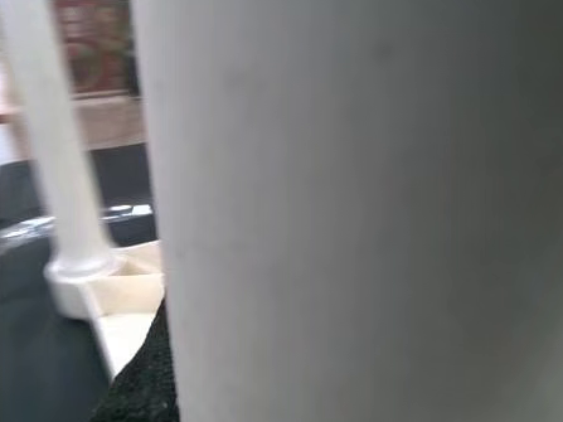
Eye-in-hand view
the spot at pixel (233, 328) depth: 61 mm
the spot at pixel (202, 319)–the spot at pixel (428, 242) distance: 29 mm
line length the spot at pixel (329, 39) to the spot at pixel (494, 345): 37 mm
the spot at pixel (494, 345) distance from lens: 56 mm
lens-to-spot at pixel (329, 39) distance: 50 mm
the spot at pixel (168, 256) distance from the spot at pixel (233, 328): 14 mm
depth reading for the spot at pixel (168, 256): 67 mm
